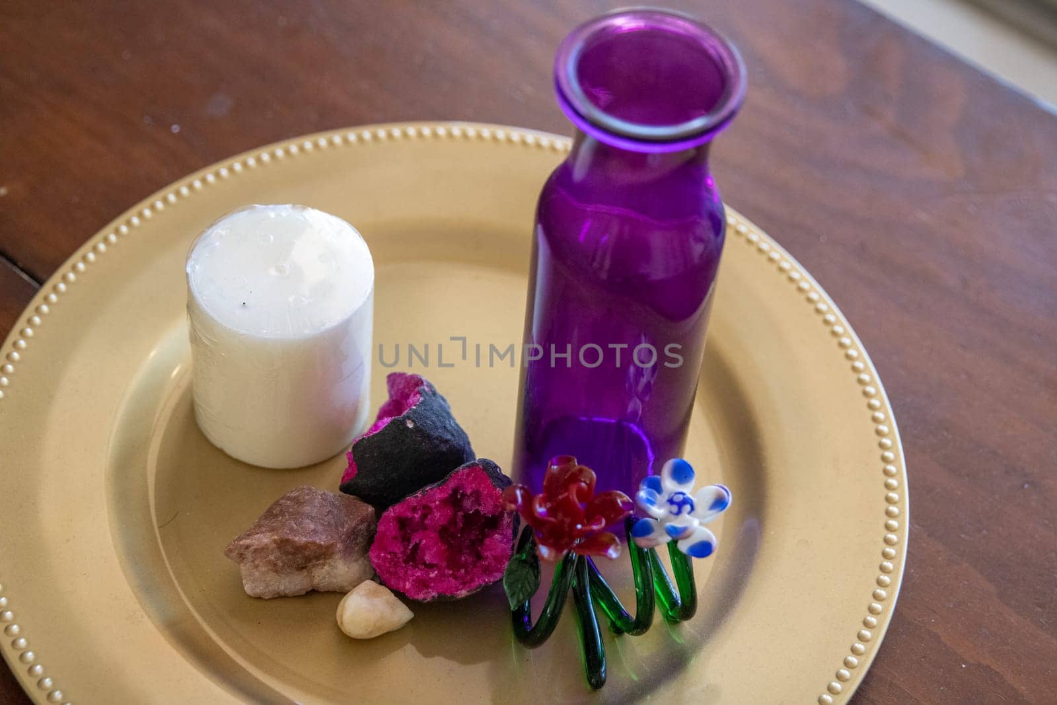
The brown rock sits 25 inches from the camera.
Seen from the camera, the bottle lip opening lies at a depth of 22 inches.
In camera coordinates, the purple glass bottle has a depth of 23 inches.
Measured in 3D, the distance from the purple glass bottle seen at (x=625, y=246) to the small white pebble seen at (x=371, y=611) is 6 inches.
The brown rock seen at (x=306, y=544) lies at a distance from the bottle lip opening seen at (x=647, y=130) of about 8 inches.
The photo places the small white pebble at a depth of 25 inches.
